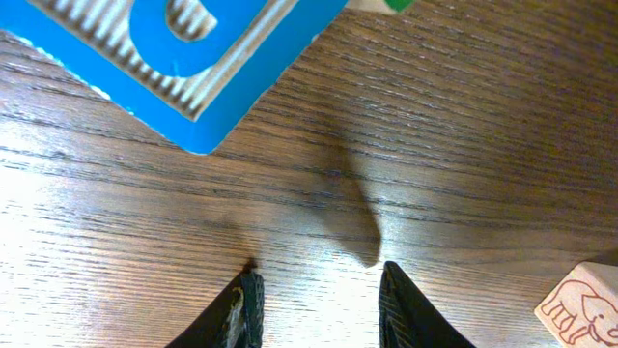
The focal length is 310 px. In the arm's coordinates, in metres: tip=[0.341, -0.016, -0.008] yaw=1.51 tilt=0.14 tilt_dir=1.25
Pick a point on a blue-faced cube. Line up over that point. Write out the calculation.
Blue-faced cube: pixel (183, 58)
Where the gripper would land: (304, 274)
Offset right in the image ≈ -0.018 m
Offset up in the image ≈ 0.070 m
Image right, in the arm's axes = (cos(yaw), sin(yaw)) = (cos(1.51), sin(1.51)) = (0.061, 0.998)
Image up, in the arm's axes = (-sin(yaw), cos(yaw)) = (-0.998, 0.061)
Move = offset right * image right + offset up * image up = -0.018 * (0.061, 0.998) + 0.070 * (-0.998, 0.061) = (-0.071, -0.014) m
Target = tip + move = (0.341, -0.016) + (-0.071, -0.014) = (0.270, -0.030) m
Length of the move = sqrt((-0.071)^2 + (-0.014)^2) = 0.072 m
Lined up before moving (within 0.02 m)? 0.072 >= 0.02, so no
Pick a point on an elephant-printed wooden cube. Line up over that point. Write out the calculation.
Elephant-printed wooden cube: pixel (584, 304)
Where the gripper would land: (304, 274)
Offset right in the image ≈ 0.101 m
Offset up in the image ≈ -0.019 m
Image right, in the arm's axes = (cos(yaw), sin(yaw)) = (cos(1.51), sin(1.51)) = (0.061, 0.998)
Image up, in the arm's axes = (-sin(yaw), cos(yaw)) = (-0.998, 0.061)
Move = offset right * image right + offset up * image up = 0.101 * (0.061, 0.998) + (-0.019) * (-0.998, 0.061) = (0.025, 0.100) m
Target = tip + move = (0.341, -0.016) + (0.025, 0.100) = (0.366, 0.084) m
Length of the move = sqrt(0.025^2 + 0.100^2) = 0.103 m
Lined up before moving (within 0.02 m)? 0.103 >= 0.02, so no
